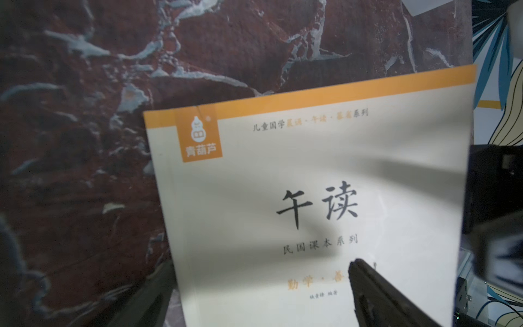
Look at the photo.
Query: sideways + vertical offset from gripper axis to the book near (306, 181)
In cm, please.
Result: 2.6 centimeters right / 3.1 centimeters up.
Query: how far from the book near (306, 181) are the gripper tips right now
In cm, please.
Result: Around 4.9 centimeters.
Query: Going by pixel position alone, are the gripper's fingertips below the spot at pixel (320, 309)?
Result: No.
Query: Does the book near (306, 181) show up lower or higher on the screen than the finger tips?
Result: Higher.
